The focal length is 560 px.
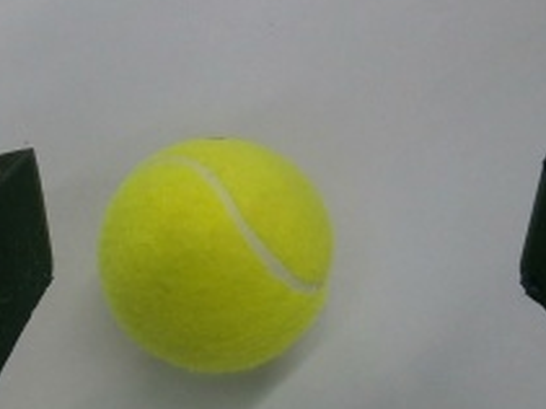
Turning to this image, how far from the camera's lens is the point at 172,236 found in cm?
13.0

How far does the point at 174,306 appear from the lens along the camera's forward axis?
131 millimetres

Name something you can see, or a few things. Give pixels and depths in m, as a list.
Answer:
- tennis ball (216, 257): 0.130 m

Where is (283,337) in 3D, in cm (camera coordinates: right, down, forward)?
(0.3, 3.4, 14.4)

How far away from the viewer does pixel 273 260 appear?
0.440ft

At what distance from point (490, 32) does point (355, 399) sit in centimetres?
17.3

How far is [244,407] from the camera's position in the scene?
173mm

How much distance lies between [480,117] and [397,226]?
0.212ft

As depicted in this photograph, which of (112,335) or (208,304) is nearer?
(208,304)

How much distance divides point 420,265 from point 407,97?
0.072 m

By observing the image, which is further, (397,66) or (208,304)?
(397,66)

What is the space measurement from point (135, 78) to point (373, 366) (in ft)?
0.447

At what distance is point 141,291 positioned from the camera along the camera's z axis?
0.134 meters

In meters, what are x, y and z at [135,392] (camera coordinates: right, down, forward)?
(-0.043, 0.058, 0.169)

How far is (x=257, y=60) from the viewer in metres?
0.227

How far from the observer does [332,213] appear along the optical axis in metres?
0.205

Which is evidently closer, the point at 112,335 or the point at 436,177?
the point at 112,335

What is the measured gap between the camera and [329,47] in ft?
0.772
